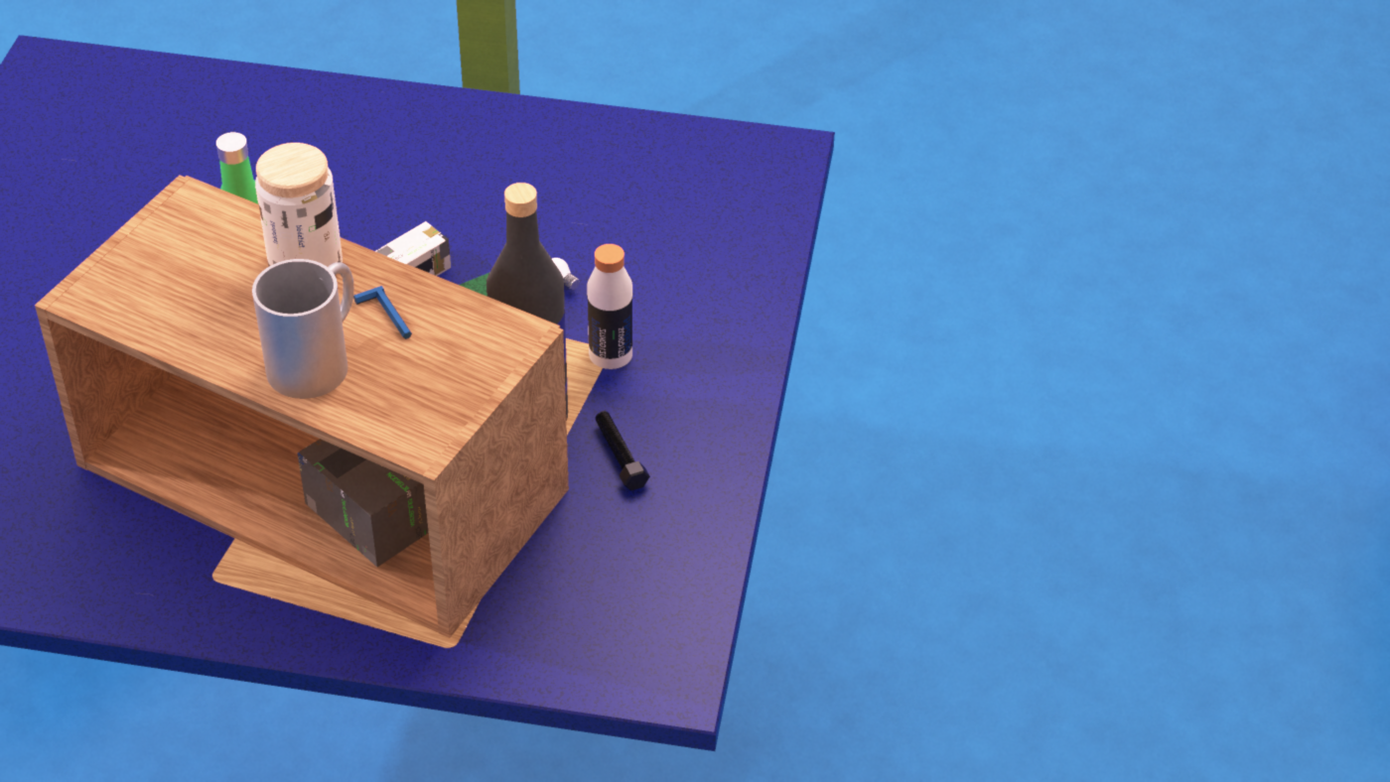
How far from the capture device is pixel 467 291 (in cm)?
214.4

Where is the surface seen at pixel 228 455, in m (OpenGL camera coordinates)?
(-0.471, -0.065, -2.277)

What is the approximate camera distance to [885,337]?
3.758 meters

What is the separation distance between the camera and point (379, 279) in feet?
7.066

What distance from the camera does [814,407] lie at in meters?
3.642

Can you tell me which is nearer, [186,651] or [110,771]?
[186,651]

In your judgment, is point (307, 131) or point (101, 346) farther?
point (307, 131)

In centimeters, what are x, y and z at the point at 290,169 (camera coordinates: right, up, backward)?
(-37.2, 20.4, -206.8)

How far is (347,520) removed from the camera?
7.120 feet

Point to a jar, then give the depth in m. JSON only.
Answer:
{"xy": [298, 205], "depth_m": 2.065}

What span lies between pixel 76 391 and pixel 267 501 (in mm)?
214

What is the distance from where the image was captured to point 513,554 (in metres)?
2.200

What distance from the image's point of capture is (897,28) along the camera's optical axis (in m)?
4.362

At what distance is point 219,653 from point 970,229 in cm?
212.5

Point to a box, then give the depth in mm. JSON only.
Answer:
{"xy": [362, 500], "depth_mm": 2136}

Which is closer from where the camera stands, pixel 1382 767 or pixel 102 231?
pixel 102 231

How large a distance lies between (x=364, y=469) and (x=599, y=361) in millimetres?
327

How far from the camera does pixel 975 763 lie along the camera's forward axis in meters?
3.160

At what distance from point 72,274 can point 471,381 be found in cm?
41.3
